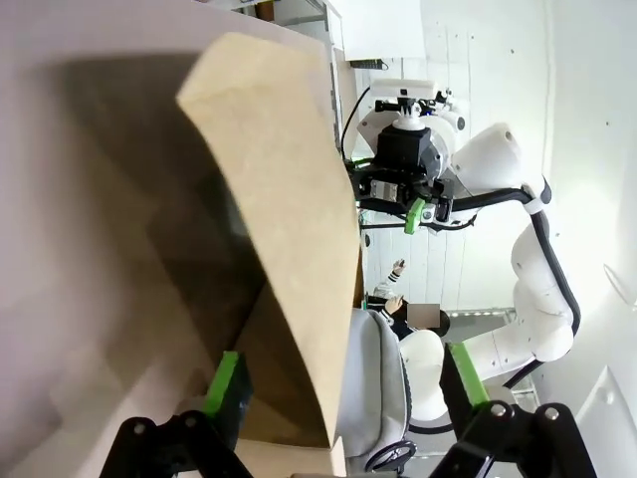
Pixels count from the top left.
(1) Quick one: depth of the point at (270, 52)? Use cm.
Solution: About 16.3 cm.
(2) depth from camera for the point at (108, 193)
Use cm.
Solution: About 14.0 cm from the camera.
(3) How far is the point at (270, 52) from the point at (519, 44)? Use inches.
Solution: I get 124.6 in.
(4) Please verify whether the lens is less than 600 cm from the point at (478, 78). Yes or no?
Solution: yes
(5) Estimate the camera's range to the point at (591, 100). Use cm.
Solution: 190.3 cm.
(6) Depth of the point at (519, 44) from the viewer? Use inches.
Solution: Somewhere near 92.3 in.
